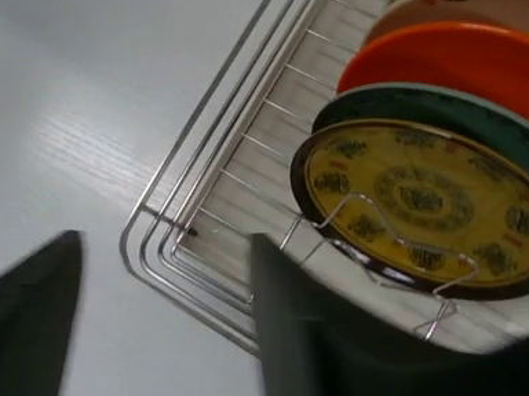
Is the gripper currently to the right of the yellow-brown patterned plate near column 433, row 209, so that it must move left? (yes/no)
no
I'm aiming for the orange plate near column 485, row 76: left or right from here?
right
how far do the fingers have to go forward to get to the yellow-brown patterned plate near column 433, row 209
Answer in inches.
4 in
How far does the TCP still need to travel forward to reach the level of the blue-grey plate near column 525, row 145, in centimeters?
9 cm
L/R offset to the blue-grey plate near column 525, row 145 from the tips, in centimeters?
right by 16 cm
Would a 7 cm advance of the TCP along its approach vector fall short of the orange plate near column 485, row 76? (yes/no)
yes
